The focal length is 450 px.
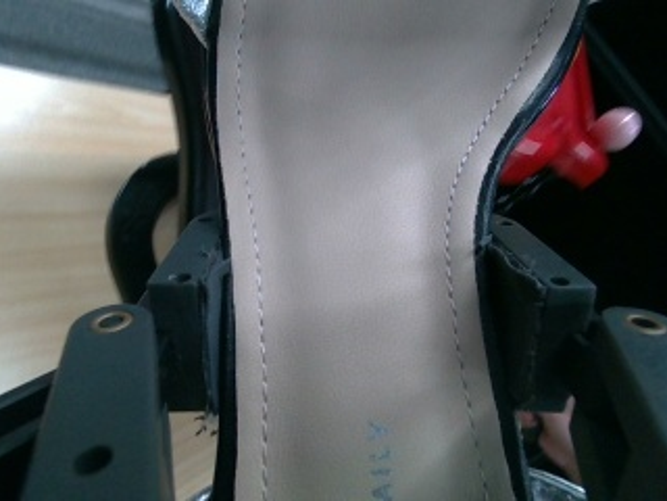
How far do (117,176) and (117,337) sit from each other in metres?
0.42

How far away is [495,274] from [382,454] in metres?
0.04

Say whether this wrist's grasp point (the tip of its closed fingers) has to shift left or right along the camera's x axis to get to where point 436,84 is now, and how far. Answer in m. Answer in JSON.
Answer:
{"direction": "right", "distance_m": 0.019}

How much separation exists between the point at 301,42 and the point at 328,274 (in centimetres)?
4.7

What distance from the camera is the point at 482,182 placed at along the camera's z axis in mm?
92

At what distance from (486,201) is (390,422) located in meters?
0.05

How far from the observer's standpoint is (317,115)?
9.2cm

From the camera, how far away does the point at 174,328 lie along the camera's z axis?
7.5 cm

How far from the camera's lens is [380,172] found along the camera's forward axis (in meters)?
0.09

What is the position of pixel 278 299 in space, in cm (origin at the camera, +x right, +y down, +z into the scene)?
(-1.0, 0.9, 8.5)

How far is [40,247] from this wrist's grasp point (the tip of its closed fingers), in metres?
0.34

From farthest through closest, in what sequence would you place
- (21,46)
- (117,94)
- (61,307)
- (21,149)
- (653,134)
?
(21,46), (653,134), (117,94), (21,149), (61,307)

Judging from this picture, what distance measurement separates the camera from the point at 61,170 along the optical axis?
0.40 metres

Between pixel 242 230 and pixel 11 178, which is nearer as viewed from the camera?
pixel 242 230

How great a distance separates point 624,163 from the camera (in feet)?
3.61

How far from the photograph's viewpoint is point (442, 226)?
0.09m

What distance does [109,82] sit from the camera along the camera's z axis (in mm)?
1388

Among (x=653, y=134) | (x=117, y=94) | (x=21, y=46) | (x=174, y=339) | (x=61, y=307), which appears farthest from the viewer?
(x=21, y=46)

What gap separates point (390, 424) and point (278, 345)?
0.02 metres

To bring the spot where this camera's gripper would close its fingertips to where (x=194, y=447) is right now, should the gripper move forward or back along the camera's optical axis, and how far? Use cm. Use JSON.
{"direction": "forward", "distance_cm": 24.7}

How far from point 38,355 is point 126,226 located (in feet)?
0.41

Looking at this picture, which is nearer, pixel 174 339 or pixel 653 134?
pixel 174 339

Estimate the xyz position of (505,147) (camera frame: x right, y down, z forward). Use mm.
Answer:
(35, -21, 93)

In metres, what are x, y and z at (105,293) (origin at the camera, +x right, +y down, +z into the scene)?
(-0.190, 0.036, 0.371)

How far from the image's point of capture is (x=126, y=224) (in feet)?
1.27

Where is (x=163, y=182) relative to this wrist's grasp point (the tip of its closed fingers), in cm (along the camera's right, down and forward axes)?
(-15.9, -5.8, 30.5)

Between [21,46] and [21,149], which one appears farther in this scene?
[21,46]
